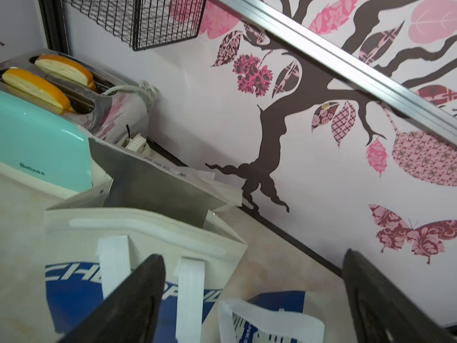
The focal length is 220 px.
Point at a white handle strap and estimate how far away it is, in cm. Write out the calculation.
Location: (293, 325)
Opposite edges: (218, 320), (320, 320)
Apparent size = 320 - 218 = 102 px
True size ~ 12.6 cm
Distance from the camera = focal length * true size / apparent size = 220 * 12.6 / 102 = 27.2 cm
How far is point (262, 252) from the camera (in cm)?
53.0
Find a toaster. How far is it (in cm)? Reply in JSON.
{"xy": [28, 138], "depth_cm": 36.1}
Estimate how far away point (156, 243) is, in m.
0.237
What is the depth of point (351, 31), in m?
0.343
